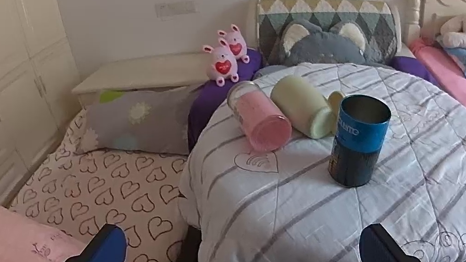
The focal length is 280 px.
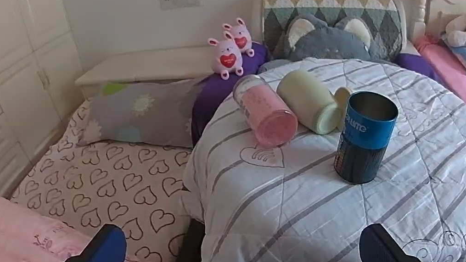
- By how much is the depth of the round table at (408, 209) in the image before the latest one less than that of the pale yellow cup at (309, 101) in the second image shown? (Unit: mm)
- 122 millimeters
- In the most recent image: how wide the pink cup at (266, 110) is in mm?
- ~63 millimeters
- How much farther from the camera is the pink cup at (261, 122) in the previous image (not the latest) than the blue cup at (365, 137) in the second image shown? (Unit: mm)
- 98 millimeters
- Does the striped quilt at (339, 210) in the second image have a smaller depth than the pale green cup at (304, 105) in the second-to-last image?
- Yes
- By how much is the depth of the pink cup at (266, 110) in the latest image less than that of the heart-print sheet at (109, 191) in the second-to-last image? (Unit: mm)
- 629 millimeters
